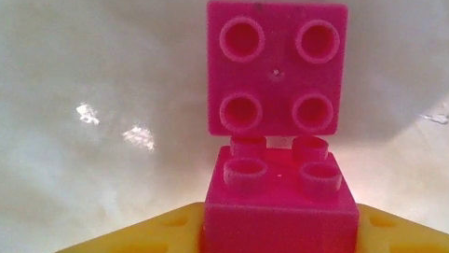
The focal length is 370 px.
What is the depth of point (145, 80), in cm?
10.1
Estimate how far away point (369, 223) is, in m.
0.079
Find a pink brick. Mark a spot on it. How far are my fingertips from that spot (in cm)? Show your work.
Where the fingertips would meet: at (277, 222), depth ≈ 9.4 cm
Pink brick: at (275, 52), depth ≈ 8.0 cm
Forward = object depth − fingertip depth = 8.0 − 9.4 = -1.4 cm
Right of the fingertips ≈ -0.1 cm
Down from the fingertips ≈ -4.2 cm
Total distance = √(forward² + right² + down²) = √((-1.4)² + (-0.1)² + (-4.2)²) = 4.4 cm
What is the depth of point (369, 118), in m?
0.111
